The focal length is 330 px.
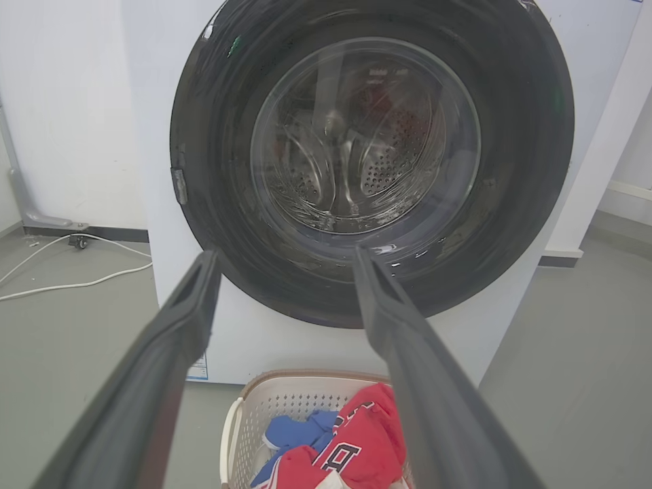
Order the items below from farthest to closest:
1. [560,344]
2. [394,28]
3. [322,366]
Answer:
[560,344] → [322,366] → [394,28]

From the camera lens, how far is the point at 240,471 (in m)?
0.446

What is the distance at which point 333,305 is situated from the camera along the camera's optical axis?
1.671ft

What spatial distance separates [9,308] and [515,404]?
4.096 feet

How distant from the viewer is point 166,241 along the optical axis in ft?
1.611

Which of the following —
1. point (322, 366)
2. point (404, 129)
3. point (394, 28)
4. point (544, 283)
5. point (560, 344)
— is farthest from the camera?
point (544, 283)

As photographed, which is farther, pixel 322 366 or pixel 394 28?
pixel 322 366

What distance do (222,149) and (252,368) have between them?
415 mm

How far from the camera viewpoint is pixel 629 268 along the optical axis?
1324mm

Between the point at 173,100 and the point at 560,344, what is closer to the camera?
the point at 173,100

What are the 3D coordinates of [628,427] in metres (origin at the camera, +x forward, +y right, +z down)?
(0.702, 0.627, 0.380)

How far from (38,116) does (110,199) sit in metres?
0.316

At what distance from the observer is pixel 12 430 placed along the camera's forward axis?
540 millimetres

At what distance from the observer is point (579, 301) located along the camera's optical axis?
3.583ft

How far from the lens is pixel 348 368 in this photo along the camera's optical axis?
63.6 centimetres

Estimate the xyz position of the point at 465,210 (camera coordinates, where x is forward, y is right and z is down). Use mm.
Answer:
(473, 192, -48)

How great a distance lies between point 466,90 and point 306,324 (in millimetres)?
421

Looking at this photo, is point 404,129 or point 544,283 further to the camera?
point 544,283

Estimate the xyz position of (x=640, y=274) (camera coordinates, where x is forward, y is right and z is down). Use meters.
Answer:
(1.294, 1.193, 0.115)

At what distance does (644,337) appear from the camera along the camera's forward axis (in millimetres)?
962

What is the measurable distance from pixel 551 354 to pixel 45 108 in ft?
5.167

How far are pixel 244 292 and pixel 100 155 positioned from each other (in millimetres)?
842

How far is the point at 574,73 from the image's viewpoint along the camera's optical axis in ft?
1.341
